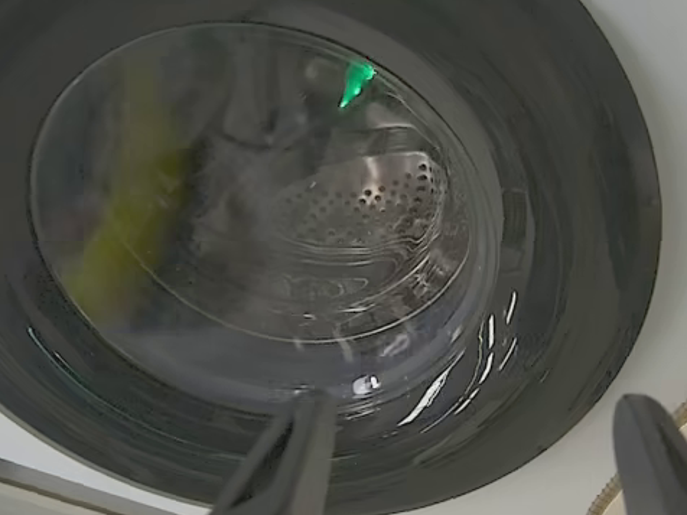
| distance to point <579, 473> minus distance to point <273, 149> (metres) | 0.083 |
| point <321, 211> depth (from camera) (metres) | 0.503 |
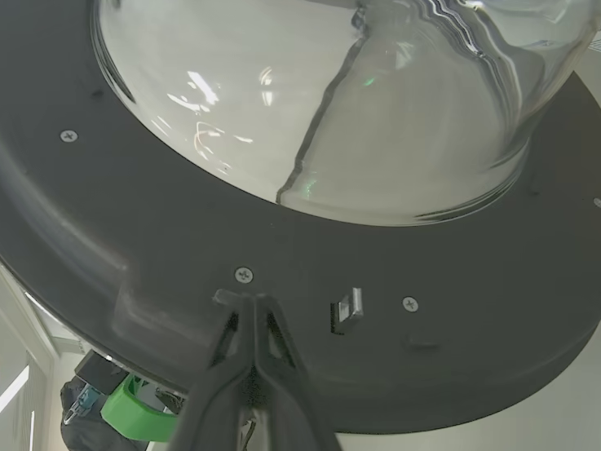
| distance to point <219, 76> minus distance to the small latch at <347, 310> (metres) | 0.024 |
| point <114, 35> depth (from camera) (metres) | 0.151 |
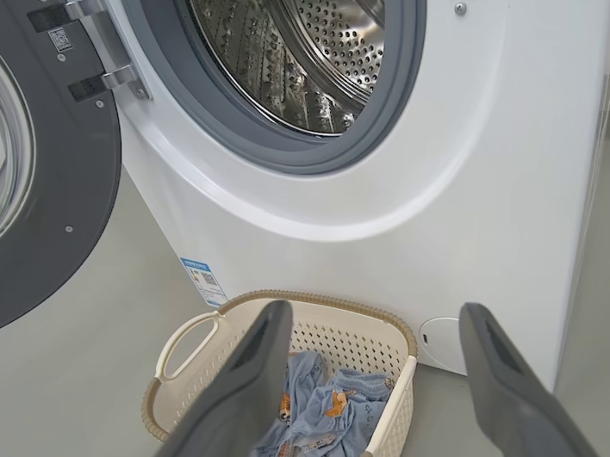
| distance to point <333, 325> minus distance to point <182, 448> (metres) | 0.477 |
| point <324, 161> depth (from camera) (metres) | 0.442 |
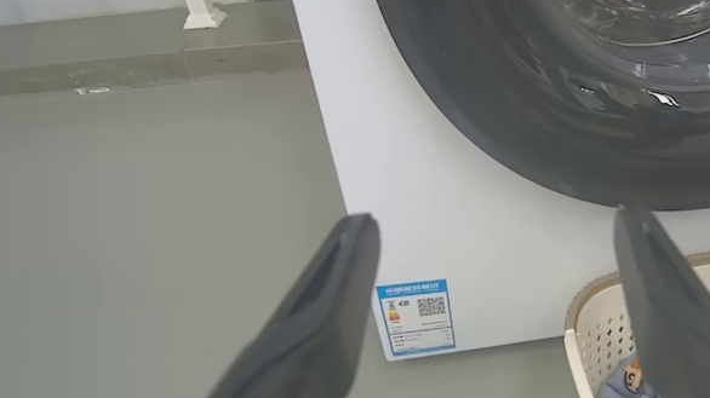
| distance to point <23, 338> minus distance to point <562, 344> (metres) | 0.182 |
| point <82, 53> depth (from camera) (metres) | 1.269 |
